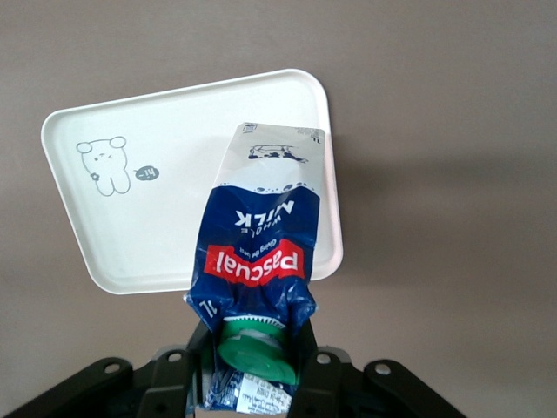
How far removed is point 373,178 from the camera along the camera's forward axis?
346 mm

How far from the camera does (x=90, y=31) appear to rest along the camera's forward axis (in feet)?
1.101

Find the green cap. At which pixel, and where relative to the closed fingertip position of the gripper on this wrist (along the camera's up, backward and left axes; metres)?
(255,347), offset (0.009, 0.040, -0.002)

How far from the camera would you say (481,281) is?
1.199ft

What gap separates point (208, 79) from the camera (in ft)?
1.103

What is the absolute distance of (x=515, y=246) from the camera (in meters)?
0.349

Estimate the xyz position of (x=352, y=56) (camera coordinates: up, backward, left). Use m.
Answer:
(0.144, -0.313, -0.067)

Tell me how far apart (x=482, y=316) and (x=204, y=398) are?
36.2cm

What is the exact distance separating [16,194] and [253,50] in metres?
0.334

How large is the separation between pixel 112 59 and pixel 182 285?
26.0 cm

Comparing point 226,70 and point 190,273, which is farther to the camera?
point 190,273

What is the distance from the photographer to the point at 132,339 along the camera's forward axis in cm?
45.1

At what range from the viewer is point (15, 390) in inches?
20.03

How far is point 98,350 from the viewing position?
0.464 meters

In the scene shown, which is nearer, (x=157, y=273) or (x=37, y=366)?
(x=157, y=273)

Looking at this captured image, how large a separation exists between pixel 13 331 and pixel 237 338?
0.516m

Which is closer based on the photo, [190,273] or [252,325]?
[252,325]

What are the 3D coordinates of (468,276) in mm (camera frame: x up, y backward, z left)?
(-72, -365, -205)
